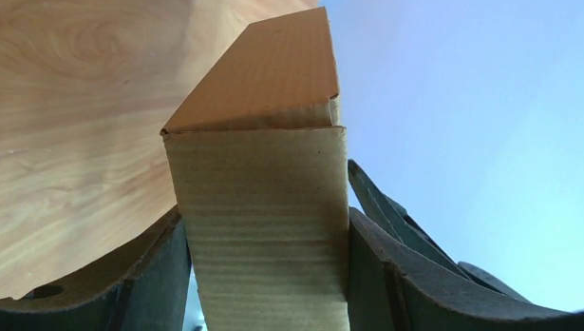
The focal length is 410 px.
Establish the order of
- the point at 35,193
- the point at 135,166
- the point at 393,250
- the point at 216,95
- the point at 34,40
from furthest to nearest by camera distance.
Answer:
the point at 135,166, the point at 35,193, the point at 34,40, the point at 216,95, the point at 393,250

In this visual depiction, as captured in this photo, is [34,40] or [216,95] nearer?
[216,95]

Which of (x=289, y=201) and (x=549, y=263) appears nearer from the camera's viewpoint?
(x=289, y=201)

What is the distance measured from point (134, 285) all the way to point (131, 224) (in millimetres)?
262

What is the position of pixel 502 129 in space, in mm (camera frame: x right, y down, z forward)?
(389, -66, 775)

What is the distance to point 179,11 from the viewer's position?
258 millimetres

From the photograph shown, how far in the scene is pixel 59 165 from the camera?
7.95 inches

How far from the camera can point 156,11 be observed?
230 mm

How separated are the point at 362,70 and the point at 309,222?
2.325 feet

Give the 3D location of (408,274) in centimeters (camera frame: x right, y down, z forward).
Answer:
(2.4, 2.2, 8.6)

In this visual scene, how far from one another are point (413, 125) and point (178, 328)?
0.740 m

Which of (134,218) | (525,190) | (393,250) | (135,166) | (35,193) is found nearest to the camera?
(393,250)

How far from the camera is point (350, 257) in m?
0.127

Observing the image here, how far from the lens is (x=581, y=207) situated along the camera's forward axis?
0.788 metres

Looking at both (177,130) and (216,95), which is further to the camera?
(216,95)

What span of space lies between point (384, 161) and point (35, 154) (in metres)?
0.712

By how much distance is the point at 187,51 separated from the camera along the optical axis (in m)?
0.292

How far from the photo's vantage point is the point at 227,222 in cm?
12.0

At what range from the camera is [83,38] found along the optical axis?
18.1 centimetres

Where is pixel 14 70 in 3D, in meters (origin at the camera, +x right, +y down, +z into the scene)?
(-0.106, -0.036, 0.150)

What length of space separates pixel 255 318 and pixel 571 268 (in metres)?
0.901

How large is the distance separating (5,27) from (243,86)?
89mm

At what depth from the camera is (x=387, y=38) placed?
76.5 centimetres
